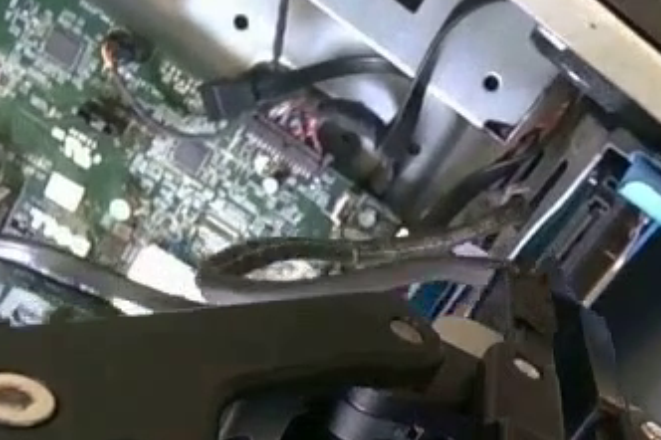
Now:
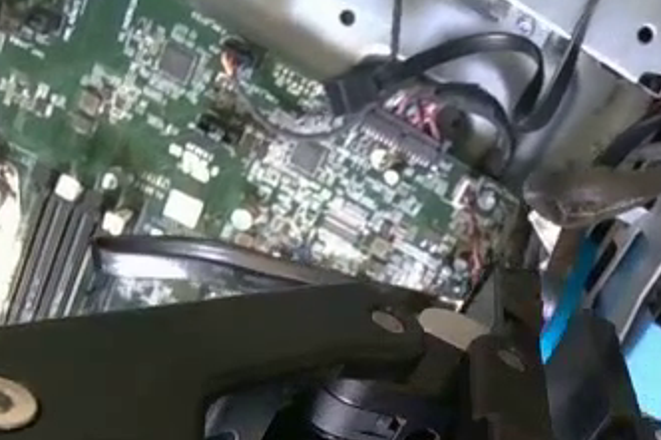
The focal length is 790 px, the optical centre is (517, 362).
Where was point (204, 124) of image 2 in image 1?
[85, 112]
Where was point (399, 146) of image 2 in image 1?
[281, 155]
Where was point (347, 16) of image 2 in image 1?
[241, 21]
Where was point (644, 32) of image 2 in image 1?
[490, 80]
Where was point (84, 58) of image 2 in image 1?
out of view
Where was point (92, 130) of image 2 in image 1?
out of view
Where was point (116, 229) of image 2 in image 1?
out of view
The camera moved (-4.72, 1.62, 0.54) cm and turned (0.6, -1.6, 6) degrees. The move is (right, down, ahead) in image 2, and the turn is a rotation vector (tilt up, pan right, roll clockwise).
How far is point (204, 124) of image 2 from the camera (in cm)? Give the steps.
Same point in image 1: (85, 112)
Lens distortion: small
Without the rotation = (85, 112) rotated by (-0.6, 1.6, -6) degrees = (92, 169)
Disparity in x = 92 − 204 = -112 px
Pixels from centre = 92 − 517 = -425 px
Depth = (focal length × move right − pixels from centre × move ahead) / disparity = (790 × (-4.72) − (-425) × 0.54) / (-112) = (-3728.8 − (-229.5)) / (-112) = -3499.3 / (-112) = 31.2 cm
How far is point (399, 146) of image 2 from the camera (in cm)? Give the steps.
Same point in image 1: (281, 155)
Lens distortion: small
Without the rotation = (281, 155) rotated by (-0.6, 1.6, -6) degrees = (286, 190)
Disparity in x = 286 − 399 = -113 px
Pixels from centre = 286 − 517 = -231 px
Depth = (focal length × move right − pixels from centre × move ahead) / disparity = (790 × (-4.72) − (-231) × 0.54) / (-113) = (-3728.8 − (-124.74)) / (-113) = -3604.06 / (-113) = 31.9 cm
